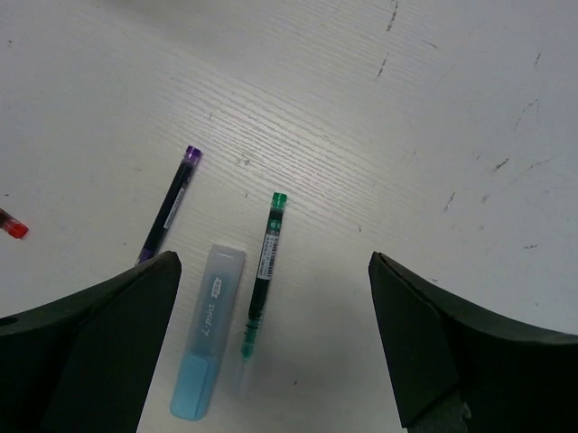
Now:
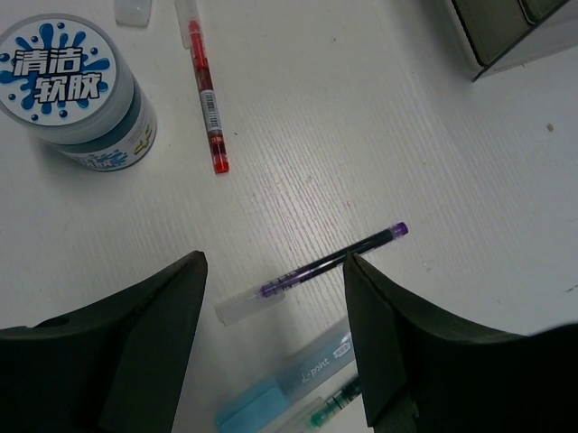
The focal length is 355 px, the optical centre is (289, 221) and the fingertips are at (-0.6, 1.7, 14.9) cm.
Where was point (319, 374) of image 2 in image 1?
[216, 319]
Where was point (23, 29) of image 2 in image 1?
out of view
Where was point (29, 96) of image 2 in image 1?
out of view
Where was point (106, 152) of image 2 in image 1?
out of view
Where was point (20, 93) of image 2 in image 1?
out of view
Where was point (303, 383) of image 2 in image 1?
[209, 336]
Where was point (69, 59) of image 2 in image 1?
out of view
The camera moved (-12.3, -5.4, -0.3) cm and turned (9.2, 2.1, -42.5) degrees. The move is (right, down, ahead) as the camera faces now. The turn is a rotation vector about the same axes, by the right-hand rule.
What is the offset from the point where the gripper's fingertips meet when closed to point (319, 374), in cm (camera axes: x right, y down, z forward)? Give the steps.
Same point in image 1: (216, 319)
Lens distortion: small
Without the rotation = (216, 319) rotated by (-9.2, -2.1, 42.5) degrees = (129, 294)
Parallax in x = 129 - 319 = -190 px
Pixels from centre = 129 - 289 = -160 px
Depth = (focal length * move right - pixels from centre * move ahead) / parallax = (355 * (-12.3) - (-160) * (-0.3)) / (-190) = (-4366.5 - 48) / (-190) = -4414.5 / (-190) = 23.2 cm
Right of the camera = (x - centre x) * depth / focal length = (319 - 289) * 23.2 / 355 = 2.0 cm
Down from the camera = (y - centre y) * depth / focal length = (374 - 221) * 23.2 / 355 = 10.0 cm
Offset = (right, down, depth) - fingertips = (2.0, 10.0, 23.2) - (-0.6, 1.7, 14.9) = (2.6, 8.3, 8.3) cm
Between the fingers? no
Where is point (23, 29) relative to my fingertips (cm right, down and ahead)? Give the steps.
Same point in image 1: out of view, so can't triangulate
Depth ~ 17.7 cm
Right of the camera ~ -13.4 cm
Down from the camera ~ -9.7 cm
Offset = (right, down, depth) - fingertips = (-13.4, -9.7, 17.7) - (-0.6, 1.7, 14.9) = (-12.8, -11.4, 2.8) cm
Between the fingers? no
